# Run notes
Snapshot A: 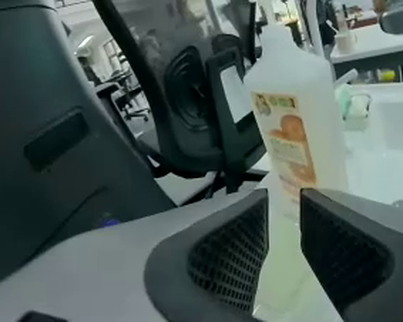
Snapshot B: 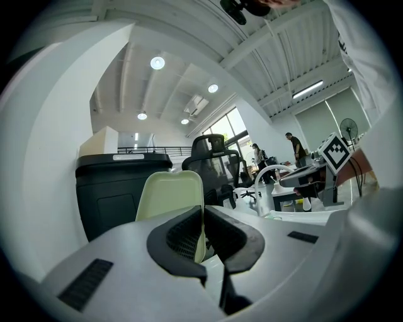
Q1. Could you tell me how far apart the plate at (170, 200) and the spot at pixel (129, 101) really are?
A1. 266.7 inches

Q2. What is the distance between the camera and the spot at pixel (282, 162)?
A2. 132.2 inches

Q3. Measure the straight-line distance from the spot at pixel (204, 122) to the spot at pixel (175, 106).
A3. 89.0 inches

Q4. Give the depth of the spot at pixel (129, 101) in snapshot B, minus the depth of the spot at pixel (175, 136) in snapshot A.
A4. 139.0 inches

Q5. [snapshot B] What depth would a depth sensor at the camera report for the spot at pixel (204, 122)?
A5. 256.9 inches

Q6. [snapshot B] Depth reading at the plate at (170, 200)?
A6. 5.1 inches

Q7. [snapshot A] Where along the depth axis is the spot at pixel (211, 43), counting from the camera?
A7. 23.7 inches

